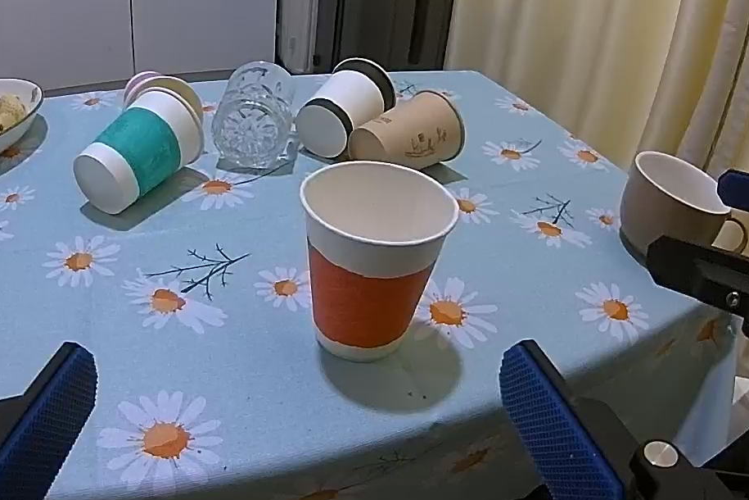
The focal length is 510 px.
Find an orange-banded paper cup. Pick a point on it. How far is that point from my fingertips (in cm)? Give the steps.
Where the fingertips would meet: pixel (301, 339), depth ≈ 13.1 cm
Orange-banded paper cup: pixel (378, 219), depth ≈ 27.3 cm
Forward = object depth - fingertip depth = 27.3 - 13.1 = 14.2 cm
Right of the fingertips ≈ 4.2 cm
Down from the fingertips ≈ -2.9 cm
Straight-line distance = sqrt(forward^2 + right^2 + down^2) = sqrt(14.2^2 + 4.2^2 + (-2.9)^2) = 15.1 cm
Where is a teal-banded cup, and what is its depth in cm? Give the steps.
Location: (155, 138)
Edge pixels: (92, 203), (191, 102)
Apparent size = sqrt((191 - 92)^2 + (203 - 102)^2) = 141 px
Physical size ≈ 11.1 cm
Distance from the camera = focal length * physical size / apparent size = 510 * 11.1 / 141 = 40.1 cm
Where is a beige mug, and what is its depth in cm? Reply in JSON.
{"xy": [669, 197], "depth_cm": 31.3}
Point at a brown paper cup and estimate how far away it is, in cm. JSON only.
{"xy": [419, 134], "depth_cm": 41.1}
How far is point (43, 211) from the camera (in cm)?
36.9
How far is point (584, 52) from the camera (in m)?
1.020
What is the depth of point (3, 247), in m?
0.328
